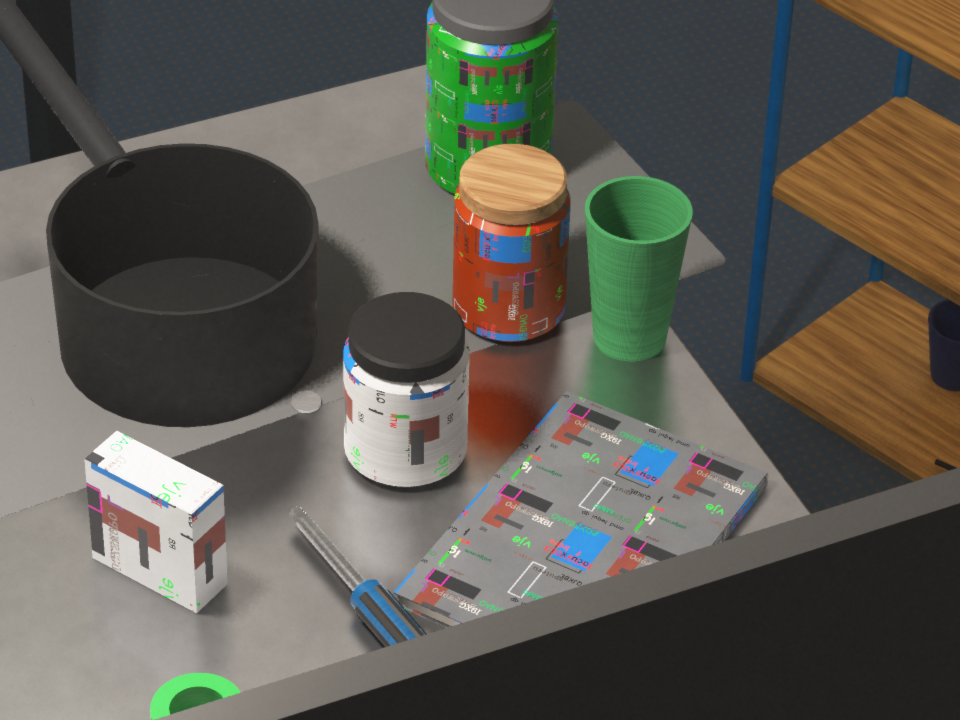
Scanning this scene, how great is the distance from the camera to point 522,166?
2028 millimetres

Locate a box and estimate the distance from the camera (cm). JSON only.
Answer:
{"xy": [157, 521], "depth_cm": 185.5}

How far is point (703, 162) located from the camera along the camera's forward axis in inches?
147.50

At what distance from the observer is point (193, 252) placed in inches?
83.50

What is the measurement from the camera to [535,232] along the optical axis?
200.9 cm

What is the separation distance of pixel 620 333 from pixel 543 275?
0.204ft

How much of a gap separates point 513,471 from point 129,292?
30.3 centimetres

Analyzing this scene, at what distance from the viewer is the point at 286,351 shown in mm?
2006

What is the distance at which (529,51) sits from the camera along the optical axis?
2099 mm

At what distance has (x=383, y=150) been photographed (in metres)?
2.222

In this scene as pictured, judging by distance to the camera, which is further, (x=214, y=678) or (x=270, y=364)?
(x=270, y=364)

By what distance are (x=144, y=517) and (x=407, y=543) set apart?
16.9 centimetres

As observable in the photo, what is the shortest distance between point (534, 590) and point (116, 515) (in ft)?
0.819

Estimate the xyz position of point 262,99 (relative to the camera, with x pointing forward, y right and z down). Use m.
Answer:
(3.819, -0.259, -0.311)

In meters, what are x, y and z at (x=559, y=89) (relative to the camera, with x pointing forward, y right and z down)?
(3.847, 0.096, -0.325)

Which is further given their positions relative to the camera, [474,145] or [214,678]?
[474,145]

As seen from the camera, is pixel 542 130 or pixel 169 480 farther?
pixel 542 130

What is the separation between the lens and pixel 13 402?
79.50 inches

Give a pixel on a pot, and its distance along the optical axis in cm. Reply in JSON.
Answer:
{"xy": [174, 260], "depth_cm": 212.1}
